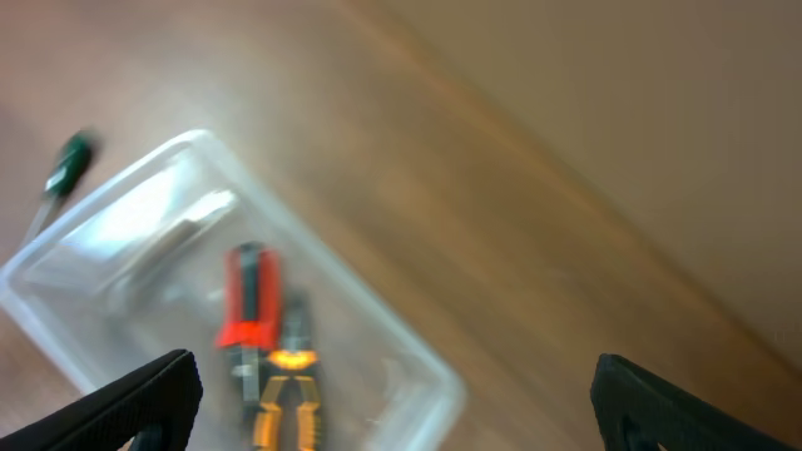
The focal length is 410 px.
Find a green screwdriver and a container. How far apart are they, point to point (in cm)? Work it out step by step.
Green screwdriver: pixel (77, 155), depth ≈ 39.8 cm
Container: pixel (113, 287), depth ≈ 38.1 cm
Offset in the image plane ≈ 13.6 cm
Depth offset = 39.8 - 38.1 = 1.7 cm
Straight-line distance = √(offset in the image plane² + depth offset²) = √(13.6² + 1.7²) = 13.7 cm
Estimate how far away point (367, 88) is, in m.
0.483
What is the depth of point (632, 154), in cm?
41.8
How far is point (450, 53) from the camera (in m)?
0.499
